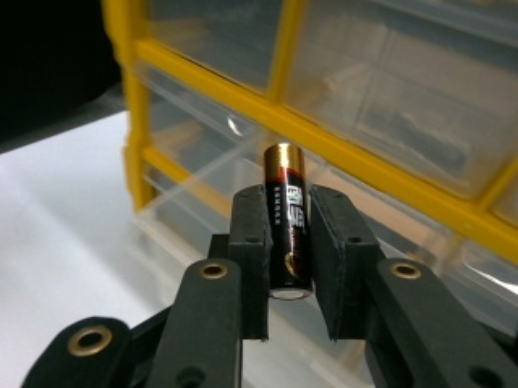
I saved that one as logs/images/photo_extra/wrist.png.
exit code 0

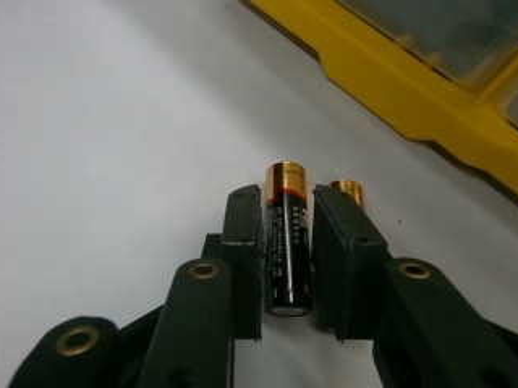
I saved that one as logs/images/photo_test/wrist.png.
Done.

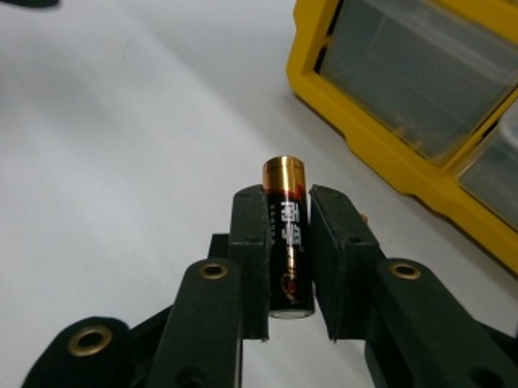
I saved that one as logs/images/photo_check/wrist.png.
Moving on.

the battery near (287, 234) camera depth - 9 cm
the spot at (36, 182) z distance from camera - 20 cm
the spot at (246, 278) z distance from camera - 8 cm
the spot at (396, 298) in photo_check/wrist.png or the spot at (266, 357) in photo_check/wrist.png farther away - the spot at (266, 357) in photo_check/wrist.png
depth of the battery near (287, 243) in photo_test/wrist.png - 9 cm
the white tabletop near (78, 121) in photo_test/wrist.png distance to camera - 13 cm
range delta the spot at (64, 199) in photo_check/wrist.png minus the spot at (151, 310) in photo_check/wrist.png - 3 cm
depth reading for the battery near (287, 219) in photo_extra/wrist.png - 10 cm
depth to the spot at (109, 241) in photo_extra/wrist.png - 38 cm
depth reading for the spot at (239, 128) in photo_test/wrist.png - 14 cm
